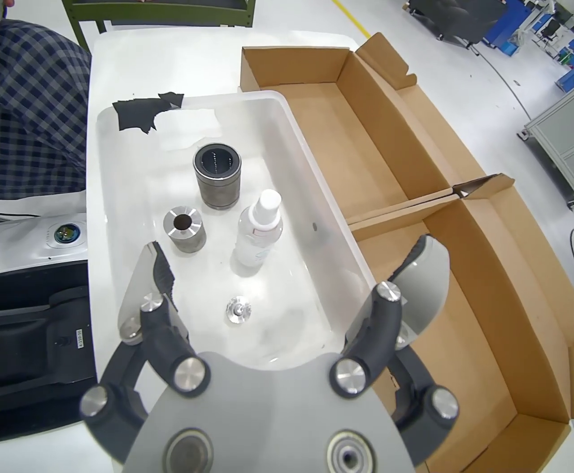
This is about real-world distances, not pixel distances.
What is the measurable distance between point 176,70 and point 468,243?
55.1cm

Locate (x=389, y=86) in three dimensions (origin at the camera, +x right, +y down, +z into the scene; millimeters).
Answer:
(244, -306, 453)

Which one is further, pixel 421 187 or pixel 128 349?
pixel 421 187

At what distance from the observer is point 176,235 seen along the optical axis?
8.49 inches

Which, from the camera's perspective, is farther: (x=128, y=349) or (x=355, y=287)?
(x=355, y=287)

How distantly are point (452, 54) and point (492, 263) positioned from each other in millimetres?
3158

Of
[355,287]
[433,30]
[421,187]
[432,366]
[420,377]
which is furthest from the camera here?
[433,30]

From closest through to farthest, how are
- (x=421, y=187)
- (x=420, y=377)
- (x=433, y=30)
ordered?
(x=420, y=377), (x=421, y=187), (x=433, y=30)

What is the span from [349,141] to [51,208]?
0.65 m

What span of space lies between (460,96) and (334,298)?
249.9 centimetres

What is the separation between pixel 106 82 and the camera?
1.114ft

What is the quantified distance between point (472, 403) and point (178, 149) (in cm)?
50.3

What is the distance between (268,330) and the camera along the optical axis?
0.24 metres

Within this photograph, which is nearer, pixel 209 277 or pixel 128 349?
pixel 128 349

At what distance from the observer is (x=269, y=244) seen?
189mm

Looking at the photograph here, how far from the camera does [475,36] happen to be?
87.53 inches

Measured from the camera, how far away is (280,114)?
0.823 ft

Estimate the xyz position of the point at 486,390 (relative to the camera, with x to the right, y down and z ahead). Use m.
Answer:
(0.279, 0.222, 0.250)

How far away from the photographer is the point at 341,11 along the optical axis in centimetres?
197.4

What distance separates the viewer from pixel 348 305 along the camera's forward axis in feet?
0.71

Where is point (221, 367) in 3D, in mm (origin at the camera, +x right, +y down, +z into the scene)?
(-16, 40, 59)

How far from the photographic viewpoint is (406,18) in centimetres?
233.0

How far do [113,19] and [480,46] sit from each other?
160.73 inches
